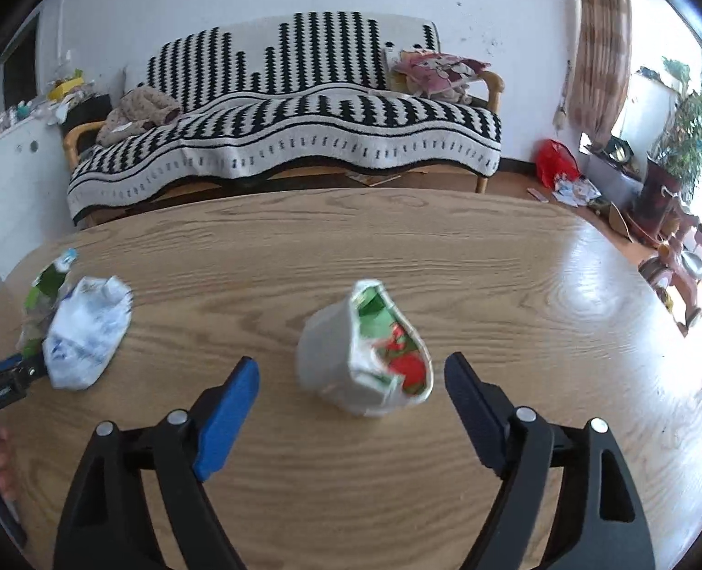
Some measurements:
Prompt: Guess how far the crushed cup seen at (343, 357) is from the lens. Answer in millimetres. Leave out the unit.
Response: 101

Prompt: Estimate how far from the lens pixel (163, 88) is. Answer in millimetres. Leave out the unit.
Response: 868

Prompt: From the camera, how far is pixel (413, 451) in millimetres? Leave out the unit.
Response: 129

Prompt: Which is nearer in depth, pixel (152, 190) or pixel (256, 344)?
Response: pixel (256, 344)

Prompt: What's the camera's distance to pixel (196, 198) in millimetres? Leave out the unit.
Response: 787

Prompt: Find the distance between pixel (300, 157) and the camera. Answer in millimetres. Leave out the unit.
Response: 748

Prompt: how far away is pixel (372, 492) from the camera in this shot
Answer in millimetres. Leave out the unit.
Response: 113

